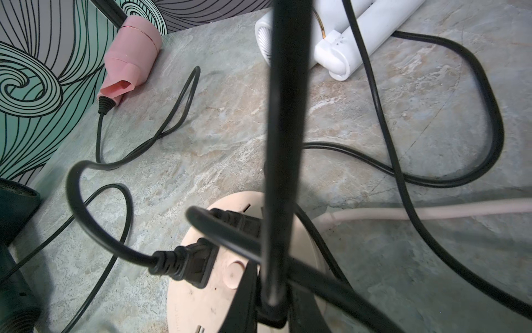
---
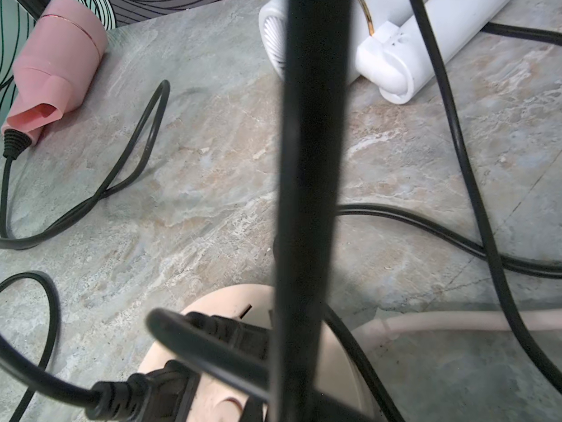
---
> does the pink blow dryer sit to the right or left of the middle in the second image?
Left.
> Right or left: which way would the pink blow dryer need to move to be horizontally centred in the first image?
Right.
